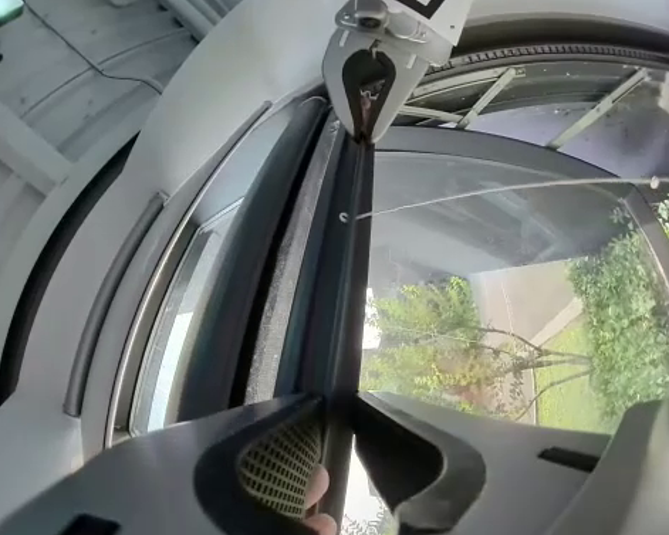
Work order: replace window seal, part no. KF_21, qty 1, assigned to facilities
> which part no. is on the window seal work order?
KF_21
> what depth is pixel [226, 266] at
approximately 15.6 cm
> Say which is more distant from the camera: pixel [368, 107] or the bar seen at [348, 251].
pixel [368, 107]
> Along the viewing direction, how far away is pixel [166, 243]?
approximately 19.5 cm
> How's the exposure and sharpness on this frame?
Daylit and usable, but a bit soft, with blown-out highlights in the brightest spots outside.
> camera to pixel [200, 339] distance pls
approximately 12.6 cm
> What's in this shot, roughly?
A wide-angle, rotated view of a gripper up close to a dark window or door frame, with a tree, grass and pavement visible through the glass.
